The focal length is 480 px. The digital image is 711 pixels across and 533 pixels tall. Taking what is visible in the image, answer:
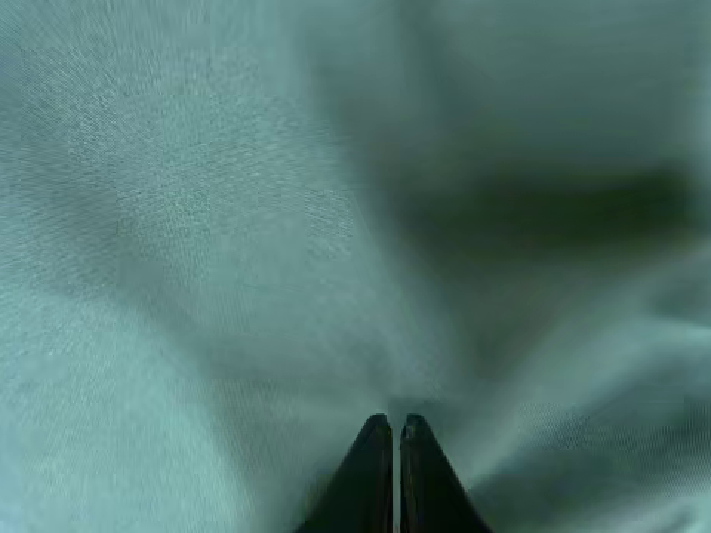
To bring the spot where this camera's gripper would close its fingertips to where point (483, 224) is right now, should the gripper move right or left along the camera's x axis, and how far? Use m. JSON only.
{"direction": "right", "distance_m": 0.020}

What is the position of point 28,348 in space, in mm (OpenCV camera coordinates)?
(-64, 16, 100)

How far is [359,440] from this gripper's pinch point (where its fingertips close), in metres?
0.02

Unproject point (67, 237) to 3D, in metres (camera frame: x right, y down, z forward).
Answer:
(-0.052, -0.005, 0.093)

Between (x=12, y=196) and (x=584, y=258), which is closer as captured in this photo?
(x=12, y=196)

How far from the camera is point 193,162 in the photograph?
9.0 centimetres

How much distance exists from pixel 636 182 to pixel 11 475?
0.499 feet

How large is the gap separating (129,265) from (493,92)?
7.8 cm

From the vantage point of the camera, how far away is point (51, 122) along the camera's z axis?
0.277ft

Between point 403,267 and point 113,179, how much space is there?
57 mm

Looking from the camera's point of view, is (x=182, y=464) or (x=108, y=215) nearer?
(x=108, y=215)

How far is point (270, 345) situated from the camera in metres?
0.11

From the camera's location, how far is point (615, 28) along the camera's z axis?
0.09 metres

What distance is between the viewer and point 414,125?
9.3 cm

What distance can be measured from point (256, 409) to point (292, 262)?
0.122 feet

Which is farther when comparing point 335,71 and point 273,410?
point 273,410

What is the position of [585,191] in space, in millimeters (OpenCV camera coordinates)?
(51, -17, 102)

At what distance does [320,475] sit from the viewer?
123 millimetres

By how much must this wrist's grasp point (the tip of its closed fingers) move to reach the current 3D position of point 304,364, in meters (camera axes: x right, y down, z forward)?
(-0.020, -0.012, 0.015)

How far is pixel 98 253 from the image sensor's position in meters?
0.10

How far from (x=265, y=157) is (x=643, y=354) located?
0.11 m

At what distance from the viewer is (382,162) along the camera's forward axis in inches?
3.73

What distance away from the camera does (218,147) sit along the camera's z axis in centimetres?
9.0

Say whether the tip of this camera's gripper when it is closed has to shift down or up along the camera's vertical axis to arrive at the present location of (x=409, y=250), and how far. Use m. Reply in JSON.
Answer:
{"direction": "up", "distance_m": 0.037}

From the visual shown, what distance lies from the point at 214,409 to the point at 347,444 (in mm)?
33
